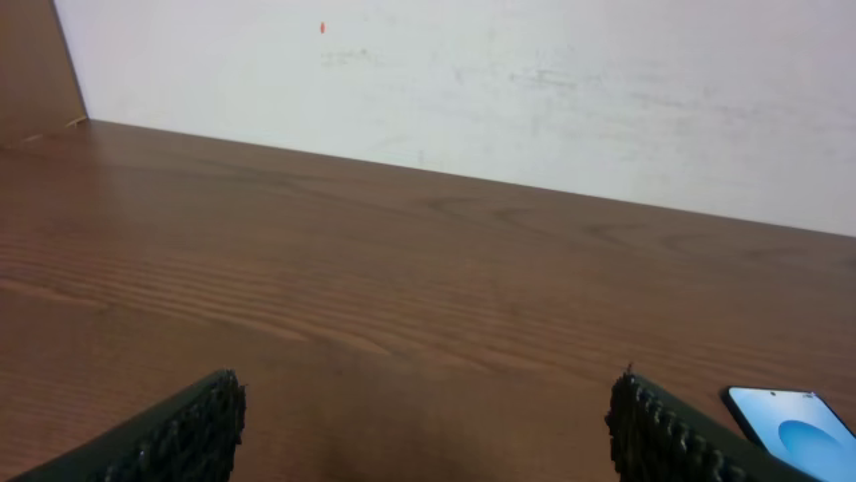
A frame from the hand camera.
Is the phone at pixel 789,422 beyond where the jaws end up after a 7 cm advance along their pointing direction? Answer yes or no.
Yes.
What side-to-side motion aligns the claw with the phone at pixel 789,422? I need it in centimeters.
Right 25.2 cm.
